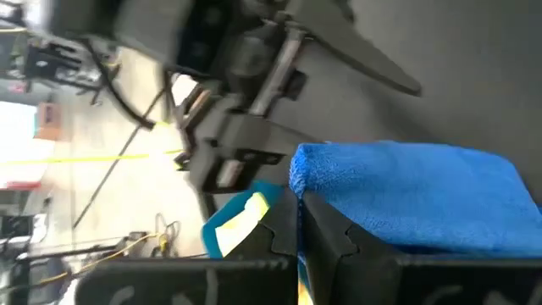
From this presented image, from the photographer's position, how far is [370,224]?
127mm

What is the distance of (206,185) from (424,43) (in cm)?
34.9

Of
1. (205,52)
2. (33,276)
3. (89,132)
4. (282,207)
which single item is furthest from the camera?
(89,132)

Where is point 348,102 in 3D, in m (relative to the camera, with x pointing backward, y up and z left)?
(-0.429, 0.082, -0.118)

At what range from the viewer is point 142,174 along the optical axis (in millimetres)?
2956

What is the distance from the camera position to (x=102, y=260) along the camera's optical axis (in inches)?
105.59

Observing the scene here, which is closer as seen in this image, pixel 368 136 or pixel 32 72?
pixel 368 136

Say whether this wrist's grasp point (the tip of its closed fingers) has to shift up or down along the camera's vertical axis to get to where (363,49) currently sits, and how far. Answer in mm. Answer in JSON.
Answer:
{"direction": "up", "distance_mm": 75}

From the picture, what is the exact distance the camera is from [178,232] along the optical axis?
7.755 feet

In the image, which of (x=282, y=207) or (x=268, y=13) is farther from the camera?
(x=268, y=13)

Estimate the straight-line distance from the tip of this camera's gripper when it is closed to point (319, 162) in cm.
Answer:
2.4

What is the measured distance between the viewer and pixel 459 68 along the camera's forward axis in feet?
1.08

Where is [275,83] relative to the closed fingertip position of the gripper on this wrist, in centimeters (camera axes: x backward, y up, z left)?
(-5.6, 6.3, 0.9)

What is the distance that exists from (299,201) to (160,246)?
9.039 feet

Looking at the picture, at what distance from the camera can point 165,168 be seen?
2636mm

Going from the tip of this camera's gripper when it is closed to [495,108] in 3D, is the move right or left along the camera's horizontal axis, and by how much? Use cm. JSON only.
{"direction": "right", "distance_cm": 23.8}

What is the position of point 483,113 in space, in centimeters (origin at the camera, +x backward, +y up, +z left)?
(-30.9, 4.8, -24.0)

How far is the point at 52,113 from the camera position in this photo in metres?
5.29

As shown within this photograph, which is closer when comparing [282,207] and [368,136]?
[282,207]

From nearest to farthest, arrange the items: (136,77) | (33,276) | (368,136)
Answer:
(368,136), (33,276), (136,77)

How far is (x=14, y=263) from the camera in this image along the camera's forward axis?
2179mm

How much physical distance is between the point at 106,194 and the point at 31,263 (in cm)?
135.9

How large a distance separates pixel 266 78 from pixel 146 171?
3037 mm

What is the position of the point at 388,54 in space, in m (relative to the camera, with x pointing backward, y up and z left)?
(-0.393, 0.145, -0.166)

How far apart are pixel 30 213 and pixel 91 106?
2.56 m

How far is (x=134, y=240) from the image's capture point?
110.05 inches

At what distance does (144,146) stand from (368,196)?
321.9cm
